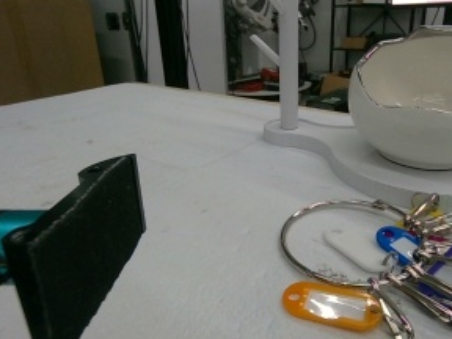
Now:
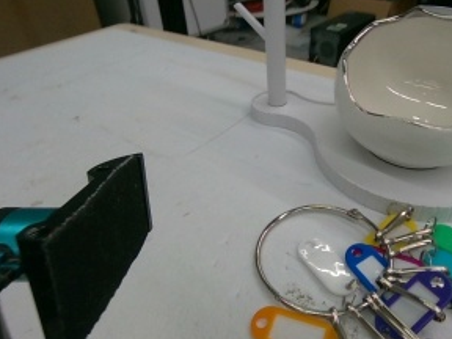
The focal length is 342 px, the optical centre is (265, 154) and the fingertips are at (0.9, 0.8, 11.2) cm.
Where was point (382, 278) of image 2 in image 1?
[419, 250]
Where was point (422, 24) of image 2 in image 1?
[425, 42]
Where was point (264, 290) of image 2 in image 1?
[294, 269]
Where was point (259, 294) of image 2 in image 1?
[288, 273]
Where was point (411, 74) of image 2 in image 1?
[418, 89]
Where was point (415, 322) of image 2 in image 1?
out of view
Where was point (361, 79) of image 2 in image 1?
[372, 92]
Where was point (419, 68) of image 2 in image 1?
[425, 83]
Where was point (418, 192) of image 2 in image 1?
[440, 185]
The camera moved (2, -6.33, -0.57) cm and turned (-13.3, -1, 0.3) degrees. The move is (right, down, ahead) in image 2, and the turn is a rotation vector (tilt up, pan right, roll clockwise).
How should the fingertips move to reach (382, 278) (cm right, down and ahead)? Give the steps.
In image 1: (419, 250)
Lens distortion: small
Corrected for the turn = (419, 250) rotated by (13.3, 1, -0.3) degrees = (421, 168)
Shift in y = 168 - 278 = -110 px
Pixels from centre = 168 - 154 = 14 px
Depth = (focal length · move down - pixels from centre · move ahead) / shift = (342 · (-6.33) - 14 · (-0.57)) / (-110) = (-2164.86 - (-7.98)) / (-110) = -2156.88 / (-110) = 19.6 cm
Right of the camera = (x - centre x) · depth / focal length = (382 - 265) · 19.6 / 342 = 6.7 cm
Down from the camera = (y - centre y) · depth / focal length = (278 - 154) · 19.6 / 342 = 7.1 cm
Offset = (right, down, depth) - fingertips = (6.7, 7.1, 19.6) - (0.9, 0.8, 11.2) = (5.8, 6.3, 8.4) cm
Between the fingers? no
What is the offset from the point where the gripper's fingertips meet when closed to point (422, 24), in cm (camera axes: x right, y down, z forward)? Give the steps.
In image 1: (425, 42)
Lens distortion: small
Corrected for the turn = (425, 42) rotated by (13.3, 1, -0.3) degrees = (450, -58)
Shift in y = -58 - 24 = -82 px
Pixels from centre = -58 - 154 = -212 px
Depth = (focal length · move down - pixels from centre · move ahead) / shift = (342 · (-6.33) - (-212) · (-0.57)) / (-82) = (-2164.86 - 120.84) / (-82) = -2285.7 / (-82) = 27.9 cm
Right of the camera ≈ 12.9 cm
Down from the camera ≈ -10.7 cm
Offset = (right, down, depth) - fingertips = (12.9, -10.7, 27.9) - (0.9, 0.8, 11.2) = (12.0, -11.5, 16.7) cm
Between the fingers? no
